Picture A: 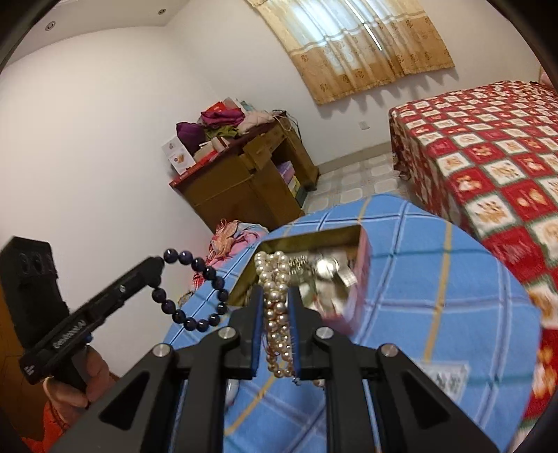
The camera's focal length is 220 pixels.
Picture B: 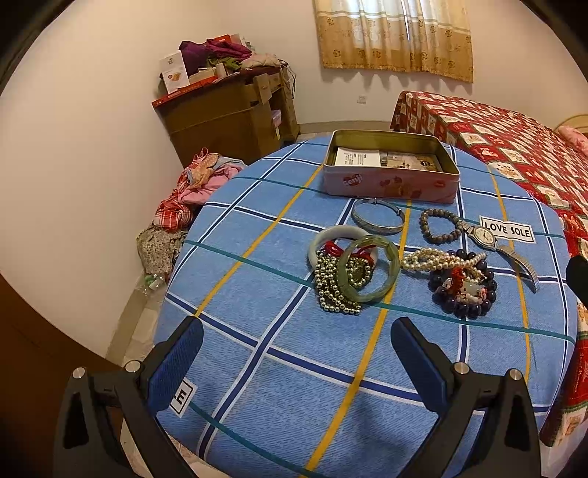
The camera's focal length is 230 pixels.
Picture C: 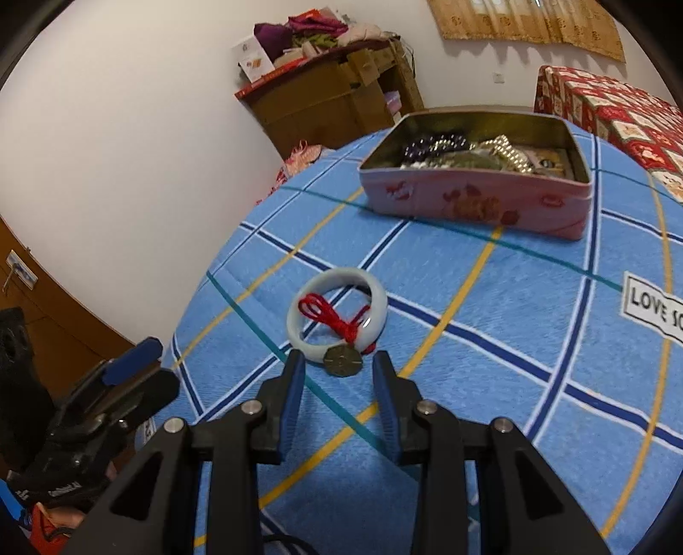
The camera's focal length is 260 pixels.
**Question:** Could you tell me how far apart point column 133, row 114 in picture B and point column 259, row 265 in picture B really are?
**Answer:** 127.6 cm

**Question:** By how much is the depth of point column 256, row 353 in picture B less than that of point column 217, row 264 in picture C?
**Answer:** 12.8 cm

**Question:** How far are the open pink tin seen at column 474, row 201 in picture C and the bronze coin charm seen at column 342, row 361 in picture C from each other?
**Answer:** 14.9 cm

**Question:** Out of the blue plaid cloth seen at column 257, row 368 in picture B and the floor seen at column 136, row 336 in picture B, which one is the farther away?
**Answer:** the floor

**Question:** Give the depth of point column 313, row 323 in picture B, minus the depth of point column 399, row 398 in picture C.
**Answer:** 10.2 cm

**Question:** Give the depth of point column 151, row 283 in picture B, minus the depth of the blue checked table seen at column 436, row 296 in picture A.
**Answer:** 83.7 cm

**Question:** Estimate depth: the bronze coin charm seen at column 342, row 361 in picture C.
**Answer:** 14.8 cm

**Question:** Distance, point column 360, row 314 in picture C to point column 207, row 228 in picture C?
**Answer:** 114.6 cm

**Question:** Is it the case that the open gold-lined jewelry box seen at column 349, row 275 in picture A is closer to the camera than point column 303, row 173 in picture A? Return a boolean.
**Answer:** true

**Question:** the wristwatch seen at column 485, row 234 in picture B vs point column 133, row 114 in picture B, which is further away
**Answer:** point column 133, row 114 in picture B

